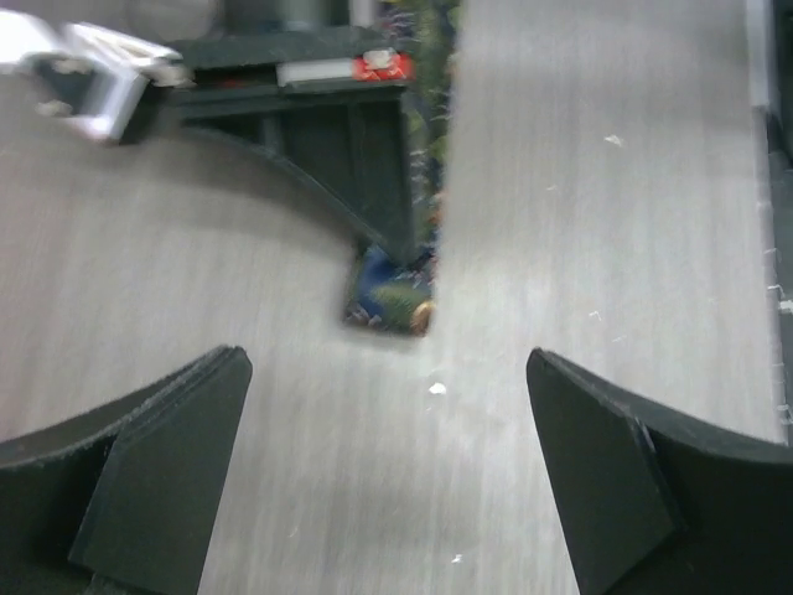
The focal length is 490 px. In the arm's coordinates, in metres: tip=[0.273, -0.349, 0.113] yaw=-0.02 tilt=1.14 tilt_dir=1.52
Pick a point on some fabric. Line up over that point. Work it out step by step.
Fabric: pixel (389, 296)
Going straight down, the gripper lands at: (375, 388)
Gap right in the picture ≈ 0.006 m
Gap up in the picture ≈ 0.043 m
Picture right, in the arm's axes = (cos(yaw), sin(yaw)) = (cos(-0.02), sin(-0.02)) = (1.000, -0.020)
Picture up, in the arm's axes = (-sin(yaw), cos(yaw)) = (0.020, 1.000)
Move = gap right × picture right + gap up × picture up = 0.006 × (1.000, -0.020) + 0.043 × (0.020, 1.000) = (0.007, 0.043) m
New position = tip + move = (0.273, -0.349) + (0.007, 0.043) = (0.280, -0.306) m
Distance to move = √(0.007² + 0.043²) = 0.044 m
Lined up before the move (within 0.02 m)? 0.044 ≥ 0.02, so no
